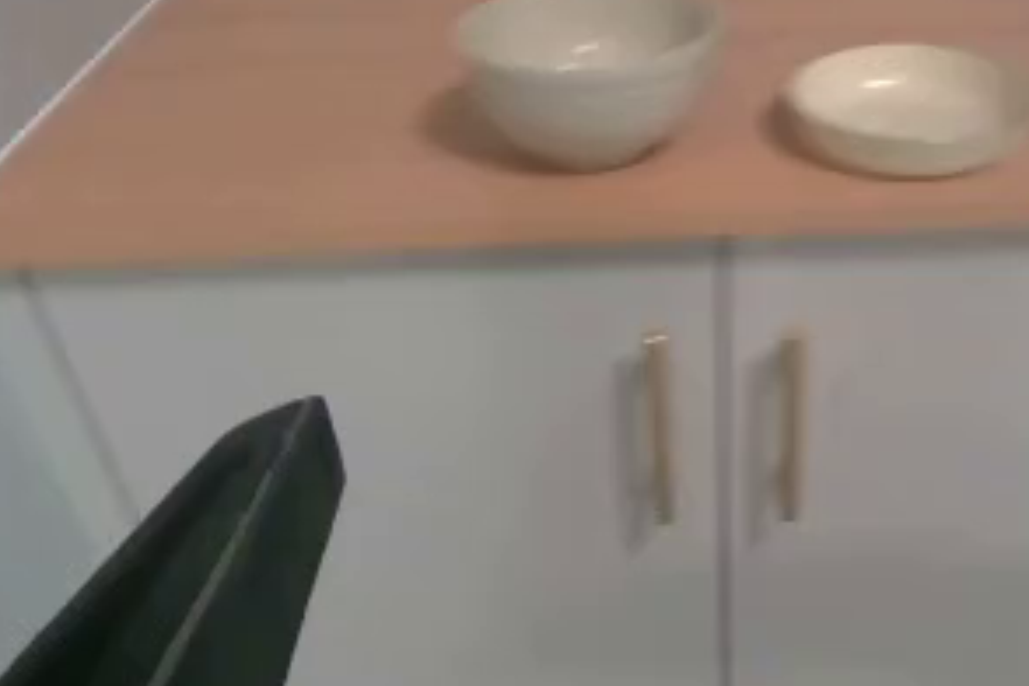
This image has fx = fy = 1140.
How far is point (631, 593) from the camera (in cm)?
79.6
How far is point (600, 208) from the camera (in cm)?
58.8
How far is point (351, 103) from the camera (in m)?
0.69
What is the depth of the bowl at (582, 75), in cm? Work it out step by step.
Physical size: about 11.9 cm
Opposite edges: (470, 75), (708, 75)
Size in the image = 708 - 470 = 238 px
Distance from the camera = focal length * physical size / size in the image = 1140 * 11.9 / 238 = 57.0 cm
